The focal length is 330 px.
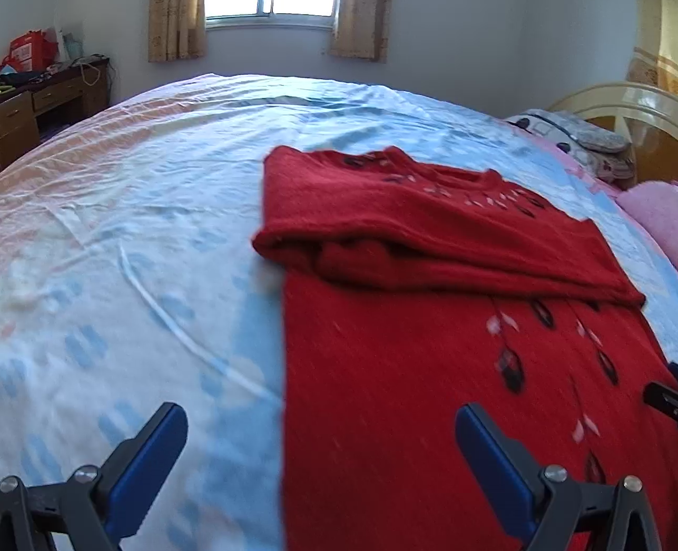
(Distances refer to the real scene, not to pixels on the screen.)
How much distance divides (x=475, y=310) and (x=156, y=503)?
0.19m

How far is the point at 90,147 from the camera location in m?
0.32

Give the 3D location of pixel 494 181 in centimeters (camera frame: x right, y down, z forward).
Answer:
(20.4, -12.7, 37.3)

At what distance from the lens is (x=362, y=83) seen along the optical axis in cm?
178.3

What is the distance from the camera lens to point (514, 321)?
0.18 metres

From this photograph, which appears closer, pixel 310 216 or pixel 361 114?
pixel 310 216

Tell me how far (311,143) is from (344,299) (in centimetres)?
27.9

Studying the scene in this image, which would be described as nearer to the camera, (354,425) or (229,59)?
(354,425)

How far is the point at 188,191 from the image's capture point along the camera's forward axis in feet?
0.86

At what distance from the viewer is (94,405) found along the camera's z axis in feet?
0.34

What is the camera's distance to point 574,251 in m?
0.26

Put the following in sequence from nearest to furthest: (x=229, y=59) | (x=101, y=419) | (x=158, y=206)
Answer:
1. (x=101, y=419)
2. (x=158, y=206)
3. (x=229, y=59)

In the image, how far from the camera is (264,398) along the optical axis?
4.99 inches

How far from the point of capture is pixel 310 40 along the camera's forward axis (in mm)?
1600

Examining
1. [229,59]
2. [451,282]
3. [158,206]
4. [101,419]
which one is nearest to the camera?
[101,419]

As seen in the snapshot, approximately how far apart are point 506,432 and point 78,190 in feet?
1.35

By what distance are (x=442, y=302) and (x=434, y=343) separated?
34 mm

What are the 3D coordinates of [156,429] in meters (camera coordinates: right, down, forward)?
(-0.055, 0.045, 0.077)

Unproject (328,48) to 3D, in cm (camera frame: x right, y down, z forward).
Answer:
(-3.5, -143.4, 164.2)

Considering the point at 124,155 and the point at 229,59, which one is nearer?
the point at 124,155

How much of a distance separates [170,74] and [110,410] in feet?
7.45

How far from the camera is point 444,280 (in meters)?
0.19

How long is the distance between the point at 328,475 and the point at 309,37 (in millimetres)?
2164
